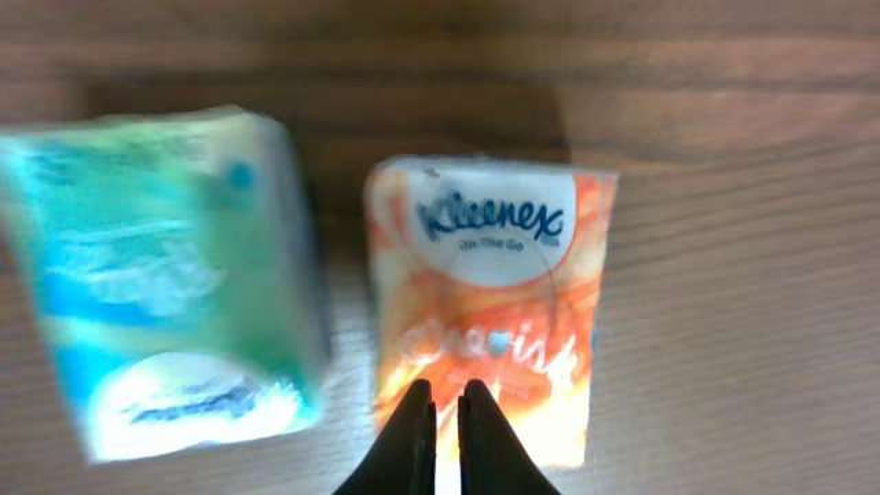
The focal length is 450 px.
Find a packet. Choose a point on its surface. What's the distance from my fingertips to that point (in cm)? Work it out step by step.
Where the fingertips would meet: at (438, 406), depth ≈ 9.5 cm
Packet: at (487, 226), depth ≈ 9.4 cm
Ahead = object depth - fingertip depth = 9.4 - 9.5 = -0.1 cm
Right of the fingertips ≈ 1.0 cm
Down from the fingertips ≈ -3.8 cm
Distance = sqrt(ahead^2 + right^2 + down^2) = sqrt((-0.1)^2 + 1.0^2 + (-3.8)^2) = 3.9 cm
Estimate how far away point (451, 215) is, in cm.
9.3
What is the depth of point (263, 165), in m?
0.092
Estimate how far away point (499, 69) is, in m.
0.117
